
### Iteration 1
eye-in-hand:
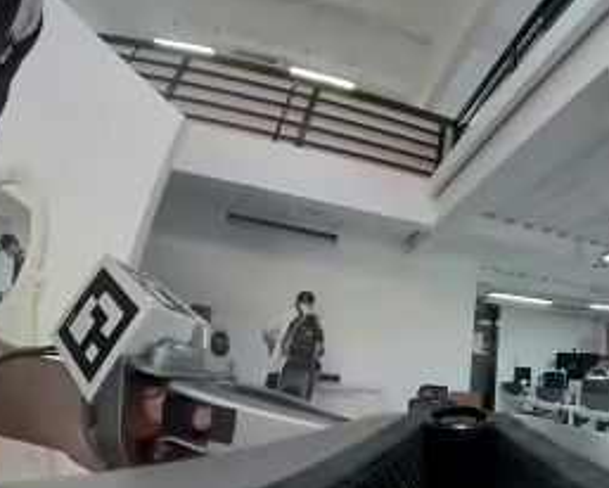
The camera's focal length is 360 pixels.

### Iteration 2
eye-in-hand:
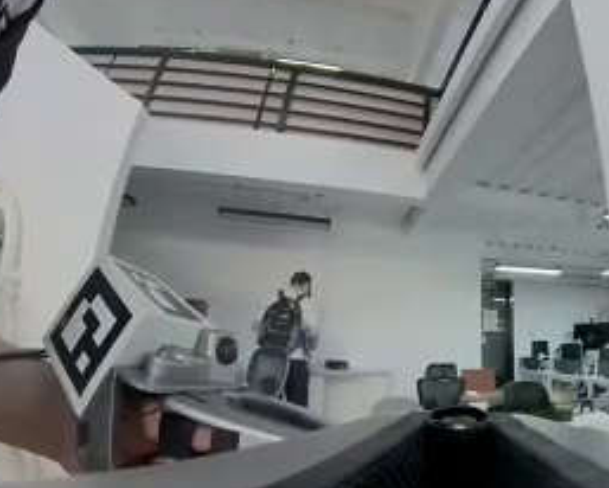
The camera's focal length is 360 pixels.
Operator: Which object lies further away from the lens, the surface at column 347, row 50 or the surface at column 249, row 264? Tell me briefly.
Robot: The surface at column 347, row 50 lies farther out.
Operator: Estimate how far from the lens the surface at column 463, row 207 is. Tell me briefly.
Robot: 3.30 metres, roughly.
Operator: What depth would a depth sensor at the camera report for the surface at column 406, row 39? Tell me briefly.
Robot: Its depth is about 5.51 metres.
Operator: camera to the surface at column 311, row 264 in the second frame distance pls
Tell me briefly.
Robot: Approximately 4.33 metres.
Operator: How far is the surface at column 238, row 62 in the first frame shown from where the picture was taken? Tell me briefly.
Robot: 3.74 metres from the camera.
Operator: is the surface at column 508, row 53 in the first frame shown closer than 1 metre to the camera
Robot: No
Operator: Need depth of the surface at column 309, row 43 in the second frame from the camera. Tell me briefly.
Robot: Around 6.23 metres.
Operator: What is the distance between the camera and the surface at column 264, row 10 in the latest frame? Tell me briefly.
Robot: 5.75 metres from the camera.
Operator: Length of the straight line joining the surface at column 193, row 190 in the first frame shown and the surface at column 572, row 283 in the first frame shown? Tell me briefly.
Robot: Somewhere around 5.49 metres.
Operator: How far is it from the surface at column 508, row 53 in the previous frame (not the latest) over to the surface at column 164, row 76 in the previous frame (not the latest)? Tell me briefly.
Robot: It comes to 3.36 metres.
